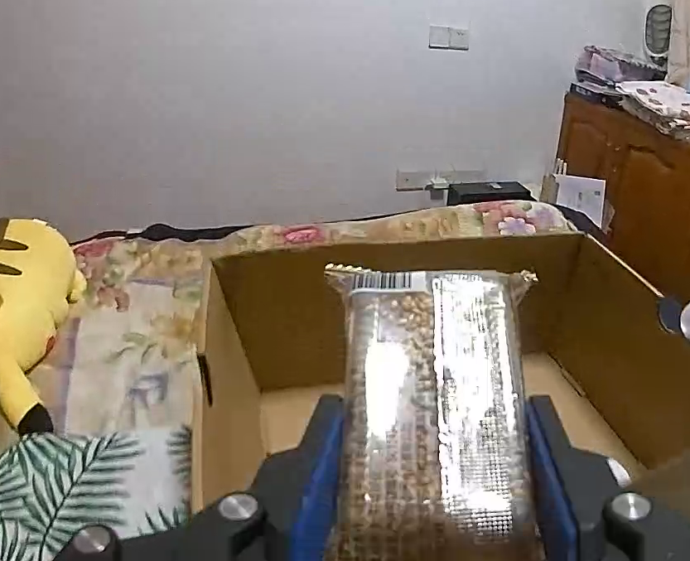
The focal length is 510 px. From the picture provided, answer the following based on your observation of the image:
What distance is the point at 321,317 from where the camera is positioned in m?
0.389

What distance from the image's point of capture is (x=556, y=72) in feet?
6.480

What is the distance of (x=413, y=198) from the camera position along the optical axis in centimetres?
218.5

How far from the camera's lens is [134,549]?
76 mm

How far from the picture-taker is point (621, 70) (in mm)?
1712

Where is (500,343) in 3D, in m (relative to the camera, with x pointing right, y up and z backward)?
(0.039, -0.016, -0.125)

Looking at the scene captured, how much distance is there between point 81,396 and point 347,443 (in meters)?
0.782

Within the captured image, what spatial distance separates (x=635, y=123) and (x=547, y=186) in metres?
0.508

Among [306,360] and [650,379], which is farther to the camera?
[306,360]

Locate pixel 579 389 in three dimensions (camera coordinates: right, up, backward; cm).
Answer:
(20.3, -9.7, -40.7)

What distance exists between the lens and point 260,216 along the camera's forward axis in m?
2.073

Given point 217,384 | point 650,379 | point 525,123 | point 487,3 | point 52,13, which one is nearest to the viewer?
point 217,384

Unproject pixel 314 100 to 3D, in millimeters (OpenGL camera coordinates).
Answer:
(-134, 682, -1869)

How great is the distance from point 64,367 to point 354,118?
1490 millimetres

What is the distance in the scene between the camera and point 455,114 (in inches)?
79.33

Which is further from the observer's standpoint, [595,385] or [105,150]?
[105,150]

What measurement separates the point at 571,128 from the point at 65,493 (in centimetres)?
225.6

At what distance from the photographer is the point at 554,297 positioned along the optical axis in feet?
1.392

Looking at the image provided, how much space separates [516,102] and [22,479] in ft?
7.161

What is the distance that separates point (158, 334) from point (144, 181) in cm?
115.3

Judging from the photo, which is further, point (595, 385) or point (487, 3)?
point (487, 3)

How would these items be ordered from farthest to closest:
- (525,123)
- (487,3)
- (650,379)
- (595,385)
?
(525,123) → (487,3) → (595,385) → (650,379)

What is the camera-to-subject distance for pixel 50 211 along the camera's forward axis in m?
1.835
